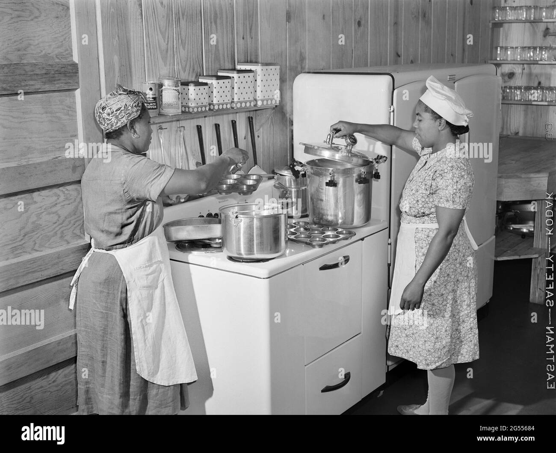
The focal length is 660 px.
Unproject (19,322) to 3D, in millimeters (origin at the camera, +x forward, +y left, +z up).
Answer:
(2297, 904, -337)

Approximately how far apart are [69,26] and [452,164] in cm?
151

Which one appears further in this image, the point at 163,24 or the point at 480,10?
the point at 480,10

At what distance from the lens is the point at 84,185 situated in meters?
2.32

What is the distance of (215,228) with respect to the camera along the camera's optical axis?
8.36 feet

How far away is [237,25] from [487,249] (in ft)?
6.63

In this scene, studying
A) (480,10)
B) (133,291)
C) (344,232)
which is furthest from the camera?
(480,10)

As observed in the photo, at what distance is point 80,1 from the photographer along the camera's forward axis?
7.64 feet

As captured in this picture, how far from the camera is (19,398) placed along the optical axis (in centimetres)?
233

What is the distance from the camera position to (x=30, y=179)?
7.43 ft

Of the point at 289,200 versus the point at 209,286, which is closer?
the point at 209,286

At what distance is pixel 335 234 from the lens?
275 cm

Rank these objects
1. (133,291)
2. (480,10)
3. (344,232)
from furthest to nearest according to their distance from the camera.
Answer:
(480,10), (344,232), (133,291)

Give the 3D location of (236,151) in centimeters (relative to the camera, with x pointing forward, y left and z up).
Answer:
(256, 16, 29)

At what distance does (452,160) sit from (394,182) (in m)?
0.51

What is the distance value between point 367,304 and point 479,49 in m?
3.52

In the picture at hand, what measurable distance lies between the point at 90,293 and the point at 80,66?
0.81 meters

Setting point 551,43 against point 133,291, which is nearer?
point 133,291

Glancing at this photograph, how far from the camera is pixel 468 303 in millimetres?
2803

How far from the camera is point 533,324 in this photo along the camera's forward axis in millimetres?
4070

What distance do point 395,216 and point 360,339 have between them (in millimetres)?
606

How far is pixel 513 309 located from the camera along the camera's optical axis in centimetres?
430

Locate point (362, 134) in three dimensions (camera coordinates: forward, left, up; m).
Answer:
(3.05, -0.39, 0.43)
